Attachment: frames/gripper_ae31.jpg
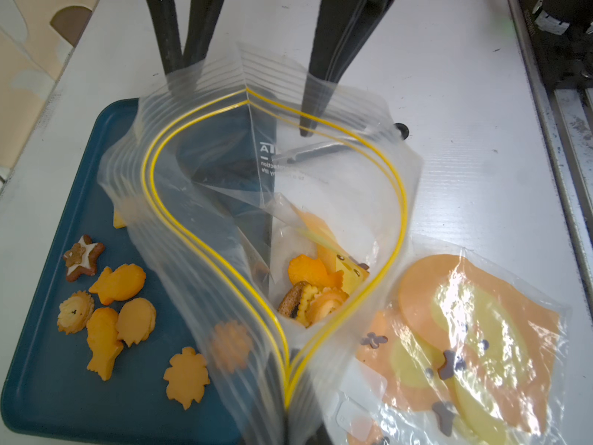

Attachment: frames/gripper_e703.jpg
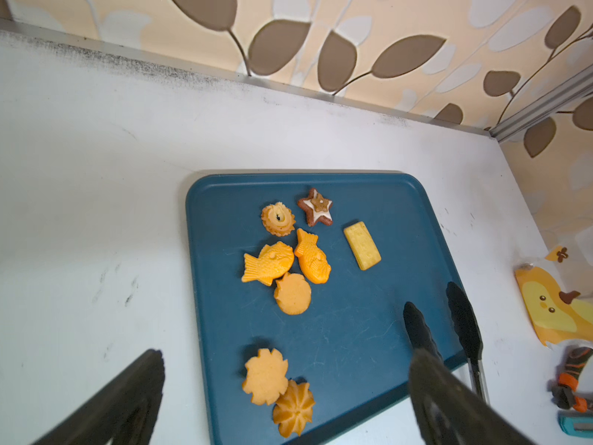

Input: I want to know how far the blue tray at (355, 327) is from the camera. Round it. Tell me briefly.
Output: Looks like 29 centimetres.
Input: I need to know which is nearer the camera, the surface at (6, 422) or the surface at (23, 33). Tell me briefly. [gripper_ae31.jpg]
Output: That would be the surface at (6, 422).
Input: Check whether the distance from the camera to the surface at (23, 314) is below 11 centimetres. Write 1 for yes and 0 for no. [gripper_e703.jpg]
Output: 0
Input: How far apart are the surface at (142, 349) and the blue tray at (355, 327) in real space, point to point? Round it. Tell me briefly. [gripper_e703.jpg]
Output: ~22 centimetres
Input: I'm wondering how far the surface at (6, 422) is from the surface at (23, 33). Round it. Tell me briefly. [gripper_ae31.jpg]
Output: Best guess: 52 centimetres.
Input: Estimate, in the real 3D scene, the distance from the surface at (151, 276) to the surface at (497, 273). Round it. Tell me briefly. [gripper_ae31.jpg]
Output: The distance is about 35 centimetres.
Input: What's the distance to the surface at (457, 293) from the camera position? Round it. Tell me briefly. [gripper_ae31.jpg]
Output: It's about 23 centimetres away.
